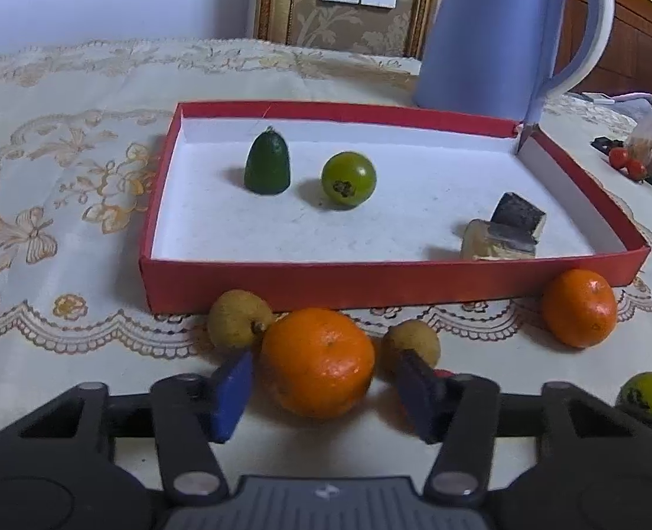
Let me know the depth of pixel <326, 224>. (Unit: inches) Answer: 10 in
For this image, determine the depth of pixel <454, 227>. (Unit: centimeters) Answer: 28 cm
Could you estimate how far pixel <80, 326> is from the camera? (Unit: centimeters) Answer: 18 cm
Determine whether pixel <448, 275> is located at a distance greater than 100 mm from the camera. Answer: yes
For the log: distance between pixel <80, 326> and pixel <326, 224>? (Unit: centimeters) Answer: 15 cm
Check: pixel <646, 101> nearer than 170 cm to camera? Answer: yes
